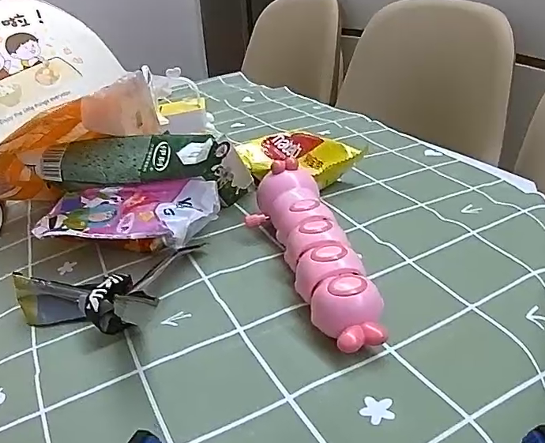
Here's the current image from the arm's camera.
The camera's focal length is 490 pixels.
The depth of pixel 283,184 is 11.4 inches.
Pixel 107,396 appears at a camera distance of 7.6 inches.
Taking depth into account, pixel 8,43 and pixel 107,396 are 22.5 inches apart.
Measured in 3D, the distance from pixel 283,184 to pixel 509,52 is 29.5 inches.
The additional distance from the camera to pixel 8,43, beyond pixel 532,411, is 15.7 inches.
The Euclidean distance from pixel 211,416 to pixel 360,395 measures 2.4 inches.
